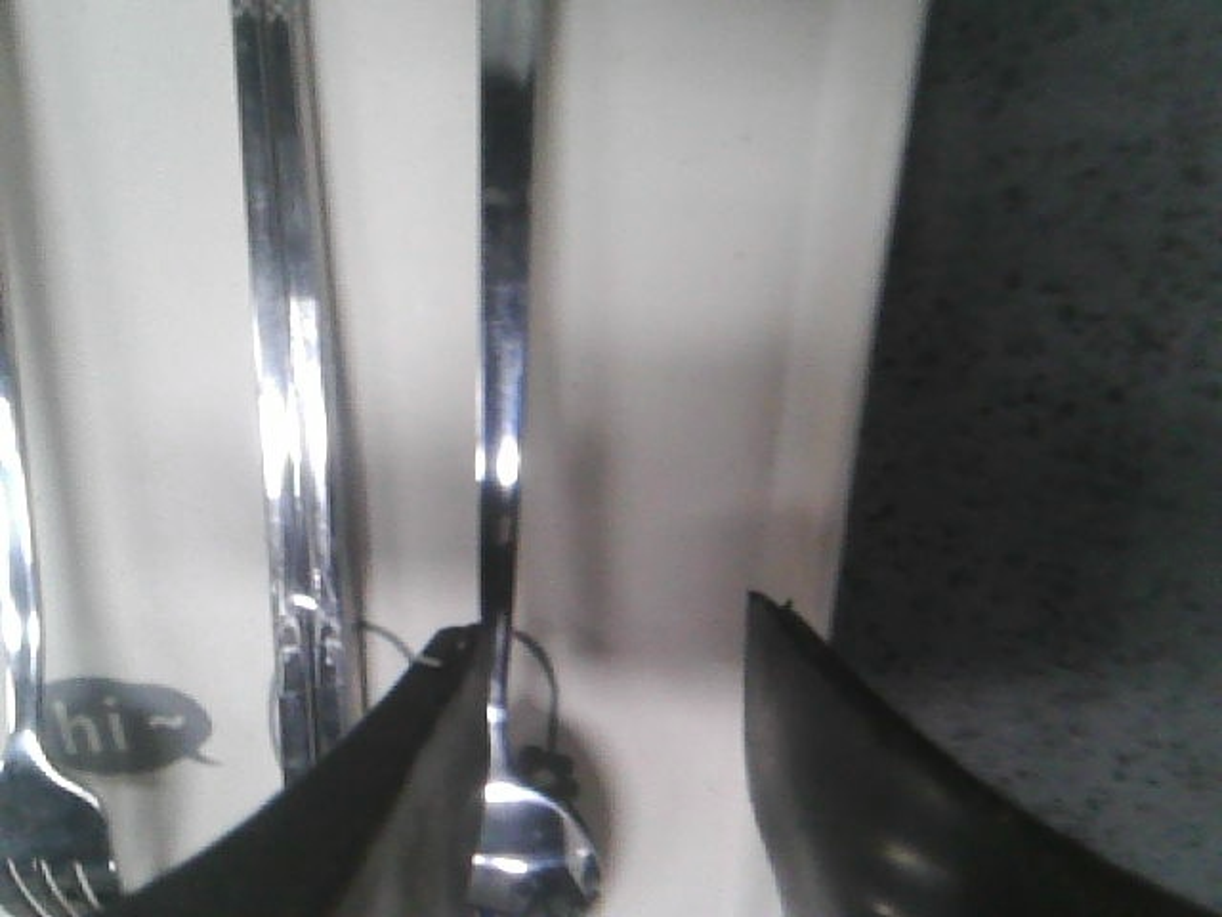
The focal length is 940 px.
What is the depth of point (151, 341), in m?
0.142
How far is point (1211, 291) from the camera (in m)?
0.137
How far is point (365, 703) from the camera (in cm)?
15.7
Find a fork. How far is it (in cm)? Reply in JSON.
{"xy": [58, 874], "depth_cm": 15.7}
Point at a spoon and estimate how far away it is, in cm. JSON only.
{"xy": [537, 860], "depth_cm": 16.3}
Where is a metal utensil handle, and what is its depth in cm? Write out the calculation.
Location: (291, 277)
Edge pixels: (258, 390), (333, 386)
Size in pixels = √((333 - 258)² + (390 - 386)²) = 75 px
Physical size ≈ 1.1 cm
Distance = focal length × physical size / size in pixels = 940 × 1.1 / 75 = 13.8 cm
